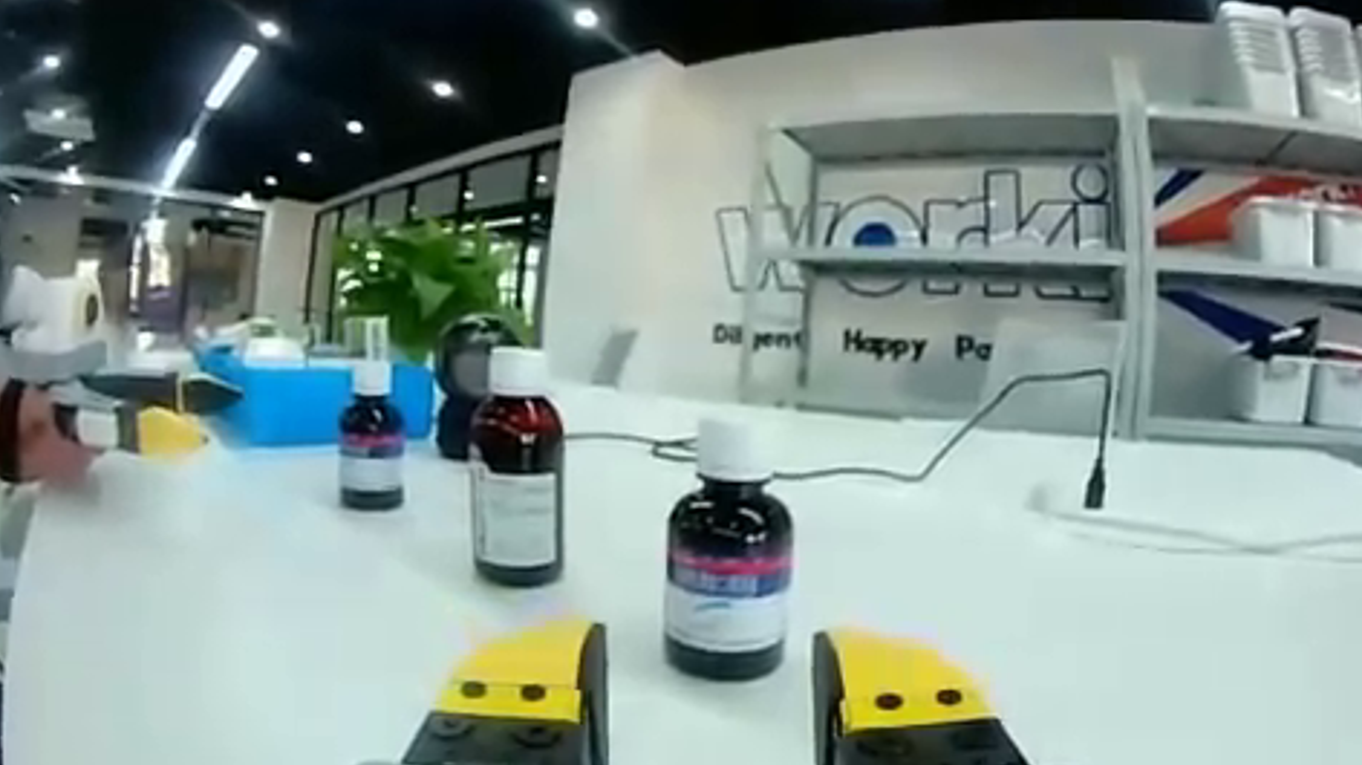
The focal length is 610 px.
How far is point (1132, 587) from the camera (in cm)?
26.9
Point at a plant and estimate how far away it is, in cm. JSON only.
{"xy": [422, 275], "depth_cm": 82.3}
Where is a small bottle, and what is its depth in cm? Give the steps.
Pixel: (728, 529)
Endpoints: (670, 547), (791, 552)
Span in pixels = √((791 − 670)² + (552 − 547)²) = 121 px
Actual span ≈ 4.3 cm
Distance from the camera = focal length × actual span ÷ span in pixels = 610 × 4.3 ÷ 121 = 21.7 cm
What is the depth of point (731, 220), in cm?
316.9
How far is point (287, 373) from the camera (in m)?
0.47
